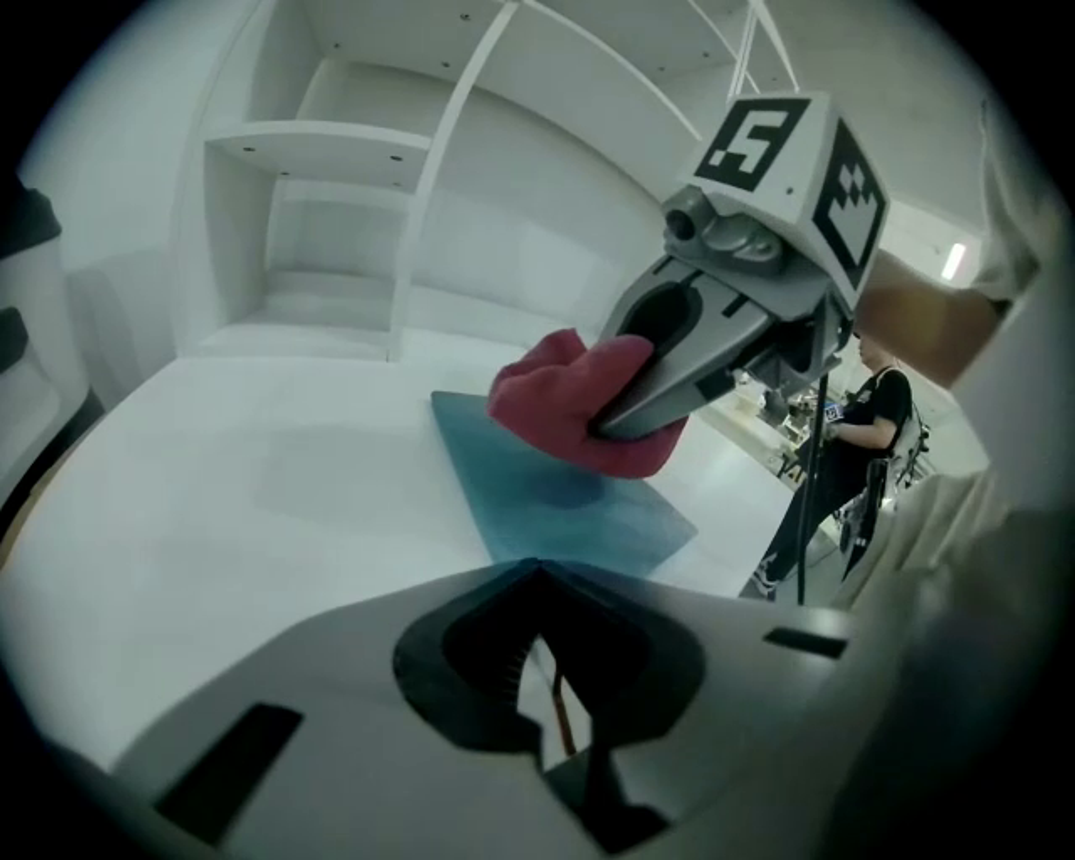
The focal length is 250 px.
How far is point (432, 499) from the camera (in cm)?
14.0
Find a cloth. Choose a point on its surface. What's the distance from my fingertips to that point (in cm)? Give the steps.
Where the fingertips would meet: at (551, 550), depth ≈ 11.0 cm
Cloth: at (571, 400), depth ≈ 11.2 cm
Forward = object depth - fingertip depth = 11.2 - 11.0 = 0.2 cm
Right of the fingertips ≈ 0.9 cm
Down from the fingertips ≈ -6.8 cm
Straight-line distance = √(forward² + right² + down²) = √(0.2² + 0.9² + (-6.8)²) = 6.9 cm
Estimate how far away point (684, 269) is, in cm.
11.5
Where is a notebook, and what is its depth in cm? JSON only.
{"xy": [563, 496], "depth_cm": 16.8}
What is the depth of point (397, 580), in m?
0.095
